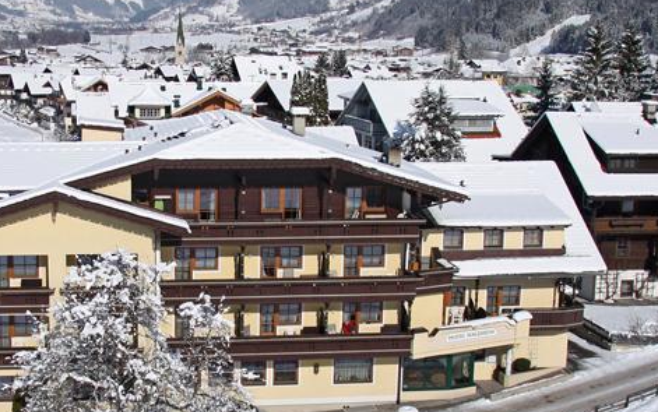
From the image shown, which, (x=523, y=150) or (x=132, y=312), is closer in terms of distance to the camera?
(x=132, y=312)

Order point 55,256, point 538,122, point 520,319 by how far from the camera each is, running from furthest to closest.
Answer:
point 538,122, point 520,319, point 55,256

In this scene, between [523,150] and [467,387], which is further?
[523,150]

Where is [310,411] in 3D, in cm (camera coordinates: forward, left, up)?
(3698, 80, -850)

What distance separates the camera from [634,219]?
53787mm

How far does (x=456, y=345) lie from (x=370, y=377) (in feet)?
13.1

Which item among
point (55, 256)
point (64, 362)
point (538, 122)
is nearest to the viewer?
point (64, 362)

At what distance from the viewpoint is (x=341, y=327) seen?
37200 millimetres

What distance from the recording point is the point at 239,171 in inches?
1392

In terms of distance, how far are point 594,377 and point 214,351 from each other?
1939cm

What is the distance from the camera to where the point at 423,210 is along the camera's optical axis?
40.6m

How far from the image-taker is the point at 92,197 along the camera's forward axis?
1262 inches

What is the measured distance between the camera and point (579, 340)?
154 ft

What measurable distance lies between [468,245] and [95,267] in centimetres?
2062

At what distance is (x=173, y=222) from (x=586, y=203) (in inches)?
1132

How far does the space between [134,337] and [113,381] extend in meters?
1.49

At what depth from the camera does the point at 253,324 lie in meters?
36.2

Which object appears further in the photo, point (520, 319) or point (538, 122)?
point (538, 122)

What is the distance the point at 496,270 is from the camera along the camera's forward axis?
41083mm

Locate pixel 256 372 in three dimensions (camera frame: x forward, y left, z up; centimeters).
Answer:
(3654, 302, -686)

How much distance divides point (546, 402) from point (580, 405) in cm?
130

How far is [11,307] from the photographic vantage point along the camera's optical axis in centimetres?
3198

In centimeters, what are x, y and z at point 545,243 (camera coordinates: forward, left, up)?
(4274, -980, -174)
